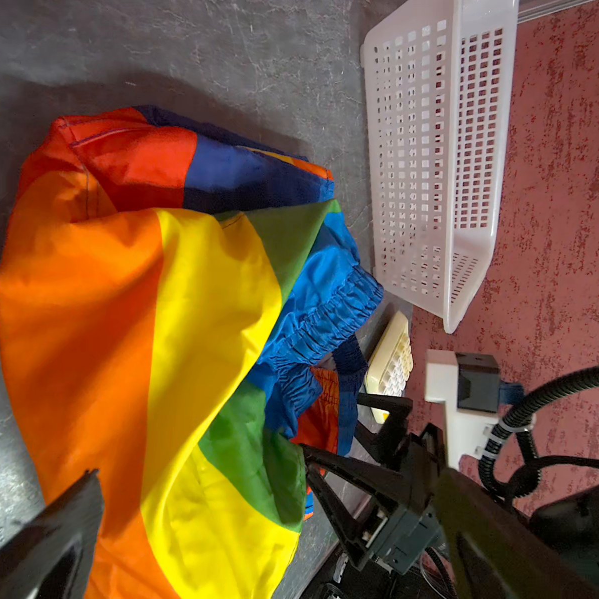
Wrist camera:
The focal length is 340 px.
### If the frame stays fixed, which way must the picture move to put the cloth at (168,310) in the centre, right or left?
Right

### To set a sponge in the same half of the image as the part of the white perforated basket at (438,53), should the robot put it in the left or right half?
Right

